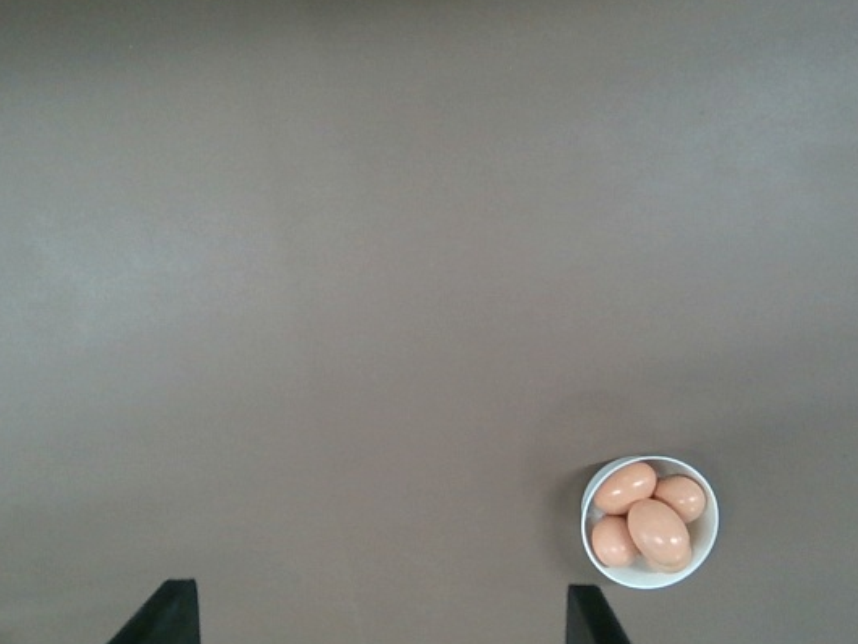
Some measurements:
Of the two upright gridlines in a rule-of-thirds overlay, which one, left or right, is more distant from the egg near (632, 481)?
left

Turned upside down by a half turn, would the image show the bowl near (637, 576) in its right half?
no

